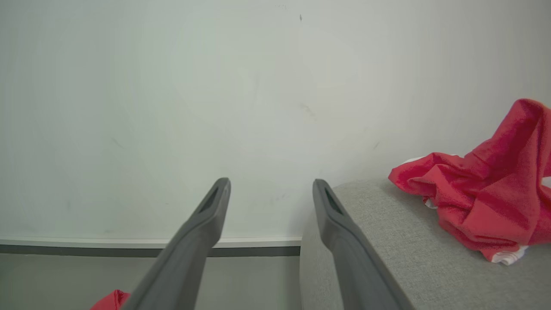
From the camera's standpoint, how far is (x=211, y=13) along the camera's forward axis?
1.156 ft

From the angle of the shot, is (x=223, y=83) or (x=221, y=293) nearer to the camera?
(x=223, y=83)

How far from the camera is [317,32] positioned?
367mm

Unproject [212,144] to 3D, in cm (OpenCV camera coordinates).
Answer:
(-13.8, -6.2, 46.5)

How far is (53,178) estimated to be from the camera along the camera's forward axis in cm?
50.0

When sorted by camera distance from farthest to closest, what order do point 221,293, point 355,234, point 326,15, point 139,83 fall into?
point 221,293 → point 139,83 → point 326,15 → point 355,234

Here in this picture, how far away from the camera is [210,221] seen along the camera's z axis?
0.270 feet

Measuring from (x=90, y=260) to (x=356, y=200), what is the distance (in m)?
0.770

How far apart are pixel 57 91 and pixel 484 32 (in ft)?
2.788

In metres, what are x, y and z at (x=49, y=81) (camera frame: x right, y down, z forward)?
(-0.456, -0.184, 0.395)

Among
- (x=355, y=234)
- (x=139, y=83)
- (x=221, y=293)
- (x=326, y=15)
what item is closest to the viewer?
(x=355, y=234)

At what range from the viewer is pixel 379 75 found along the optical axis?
1.318ft

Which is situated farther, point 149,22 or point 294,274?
point 294,274

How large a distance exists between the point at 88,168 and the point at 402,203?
0.659 meters

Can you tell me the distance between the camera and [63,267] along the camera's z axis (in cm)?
57.7

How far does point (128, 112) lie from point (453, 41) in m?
0.657

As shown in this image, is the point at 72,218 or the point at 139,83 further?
the point at 72,218

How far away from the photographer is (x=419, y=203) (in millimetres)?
274

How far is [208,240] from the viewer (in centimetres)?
8.3

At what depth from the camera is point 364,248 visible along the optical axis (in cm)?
6.7

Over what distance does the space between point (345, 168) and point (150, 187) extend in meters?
0.484

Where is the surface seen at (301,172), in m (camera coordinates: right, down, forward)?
(0.065, 0.002, 0.503)

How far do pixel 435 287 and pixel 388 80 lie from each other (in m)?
0.373
